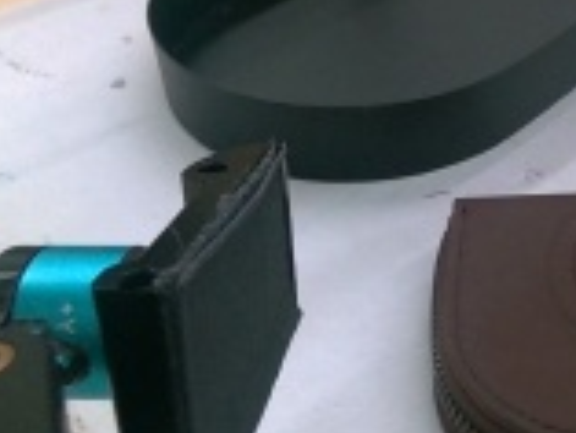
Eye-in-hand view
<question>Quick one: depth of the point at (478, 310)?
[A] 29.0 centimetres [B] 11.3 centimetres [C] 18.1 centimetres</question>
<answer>C</answer>
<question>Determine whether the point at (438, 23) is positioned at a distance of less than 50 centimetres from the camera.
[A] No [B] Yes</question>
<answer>B</answer>
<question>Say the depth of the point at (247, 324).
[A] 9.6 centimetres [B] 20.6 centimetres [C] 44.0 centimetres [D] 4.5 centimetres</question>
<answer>A</answer>
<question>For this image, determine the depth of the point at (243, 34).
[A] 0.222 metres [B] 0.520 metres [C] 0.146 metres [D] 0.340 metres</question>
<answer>D</answer>
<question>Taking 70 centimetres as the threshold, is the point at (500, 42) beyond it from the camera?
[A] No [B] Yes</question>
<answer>A</answer>
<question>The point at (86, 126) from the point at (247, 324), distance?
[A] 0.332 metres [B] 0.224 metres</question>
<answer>B</answer>
